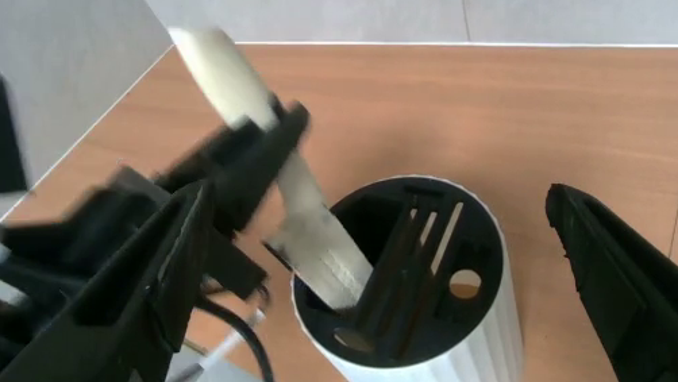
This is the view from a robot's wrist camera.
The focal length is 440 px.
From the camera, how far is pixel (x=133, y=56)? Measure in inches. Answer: The range from the camera to pixel (x=133, y=56) is 42.2 inches.
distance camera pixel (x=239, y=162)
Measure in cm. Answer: The range from the camera to pixel (x=239, y=162) is 25.4 centimeters.
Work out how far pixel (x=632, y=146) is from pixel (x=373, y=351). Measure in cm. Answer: Pixel (x=373, y=351) lies at a distance from pixel (x=632, y=146) of about 42.3 centimeters.
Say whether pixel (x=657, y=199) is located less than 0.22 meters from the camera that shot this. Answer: nope
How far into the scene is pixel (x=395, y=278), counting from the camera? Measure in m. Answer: Pixel (x=395, y=278) sits 0.295 meters from the camera.
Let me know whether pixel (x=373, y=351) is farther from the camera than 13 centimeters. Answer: yep
